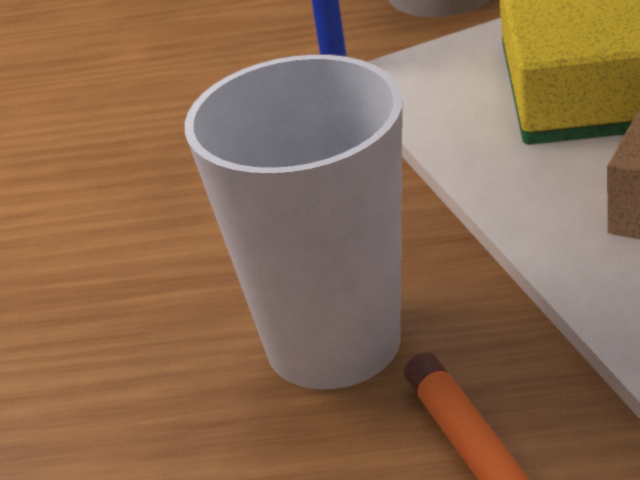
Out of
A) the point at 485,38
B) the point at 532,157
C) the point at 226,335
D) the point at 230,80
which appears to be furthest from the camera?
the point at 485,38

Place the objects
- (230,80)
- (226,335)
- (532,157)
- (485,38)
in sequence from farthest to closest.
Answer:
1. (485,38)
2. (532,157)
3. (226,335)
4. (230,80)

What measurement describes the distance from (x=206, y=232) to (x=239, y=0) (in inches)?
8.71

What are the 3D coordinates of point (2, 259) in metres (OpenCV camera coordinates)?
(-0.140, 0.009, 0.578)

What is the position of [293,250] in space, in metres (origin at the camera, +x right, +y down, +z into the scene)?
(-0.009, 0.003, 0.436)

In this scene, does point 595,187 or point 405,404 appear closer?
point 405,404

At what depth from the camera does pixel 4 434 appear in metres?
0.488

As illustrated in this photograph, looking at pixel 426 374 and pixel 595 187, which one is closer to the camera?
pixel 426 374

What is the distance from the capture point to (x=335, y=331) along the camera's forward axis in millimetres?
463

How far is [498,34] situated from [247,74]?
0.756 feet

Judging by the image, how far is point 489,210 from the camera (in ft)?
1.786

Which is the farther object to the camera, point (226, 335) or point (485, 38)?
point (485, 38)

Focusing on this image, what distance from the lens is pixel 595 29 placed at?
57.0cm

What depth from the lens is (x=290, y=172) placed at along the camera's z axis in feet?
1.352

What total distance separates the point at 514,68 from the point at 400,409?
186mm

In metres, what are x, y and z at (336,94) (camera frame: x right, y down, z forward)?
(0.006, -0.052, 0.472)

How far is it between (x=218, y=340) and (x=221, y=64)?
8.74 inches

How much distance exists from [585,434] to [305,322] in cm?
10.4

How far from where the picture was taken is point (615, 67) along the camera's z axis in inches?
21.79

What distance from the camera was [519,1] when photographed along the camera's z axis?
600 mm

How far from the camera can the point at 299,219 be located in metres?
0.426

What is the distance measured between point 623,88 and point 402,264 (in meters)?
0.124

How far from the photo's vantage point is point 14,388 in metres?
0.508
